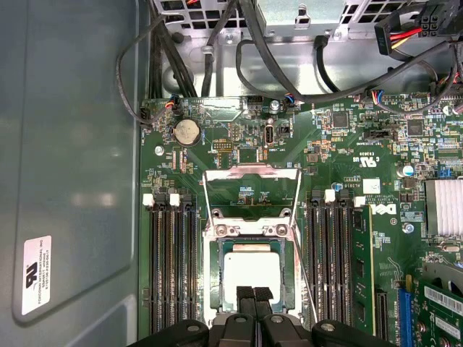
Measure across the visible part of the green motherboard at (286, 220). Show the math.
Real span ≈ 22.5 cm
Edge pixels: (140, 220), (426, 220)
Span in the image = 426 - 140 = 286 px
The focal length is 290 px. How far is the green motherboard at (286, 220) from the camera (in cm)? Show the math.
Distance from the camera = focal length · real span / span in the image = 290 · 22.5 / 286 = 22.8 cm
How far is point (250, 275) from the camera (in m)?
0.216
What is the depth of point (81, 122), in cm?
15.9
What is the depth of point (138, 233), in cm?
23.1
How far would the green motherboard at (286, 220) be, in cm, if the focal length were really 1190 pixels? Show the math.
Distance from the camera = focal length · real span / span in the image = 1190 · 22.5 / 286 = 93.6 cm
